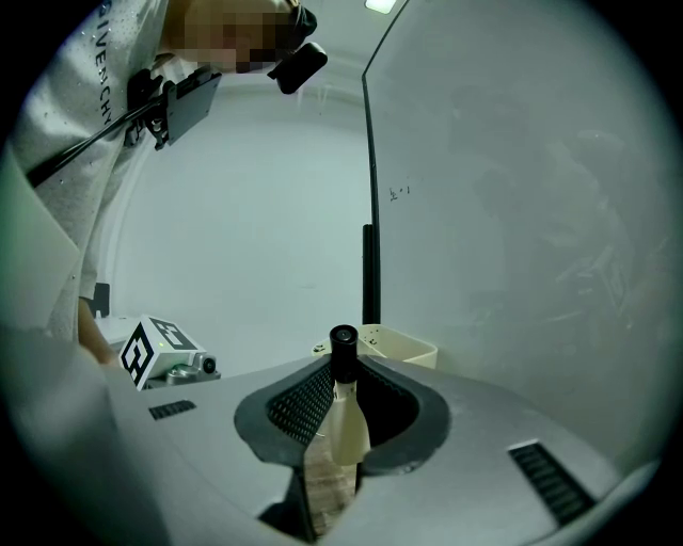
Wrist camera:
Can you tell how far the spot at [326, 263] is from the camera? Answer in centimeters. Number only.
124.8
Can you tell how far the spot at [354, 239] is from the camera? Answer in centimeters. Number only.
132.7
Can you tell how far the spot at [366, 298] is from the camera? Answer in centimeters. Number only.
26.7
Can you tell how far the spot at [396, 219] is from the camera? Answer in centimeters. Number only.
21.4
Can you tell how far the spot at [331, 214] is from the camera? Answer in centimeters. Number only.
127.8
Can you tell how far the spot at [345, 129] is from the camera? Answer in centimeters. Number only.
137.5
